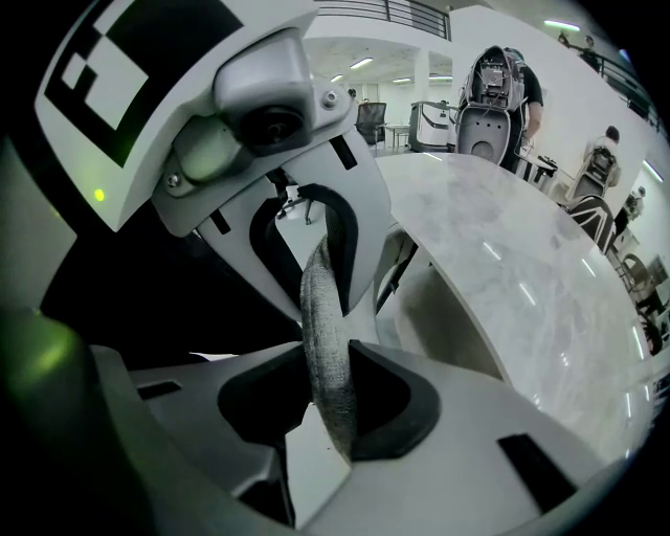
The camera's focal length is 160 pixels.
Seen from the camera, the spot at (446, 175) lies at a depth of 33 centimetres.
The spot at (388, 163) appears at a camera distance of 40 centimetres.
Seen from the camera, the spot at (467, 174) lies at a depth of 34 centimetres.
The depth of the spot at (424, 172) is 35 centimetres.
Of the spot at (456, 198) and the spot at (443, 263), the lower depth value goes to the spot at (443, 263).
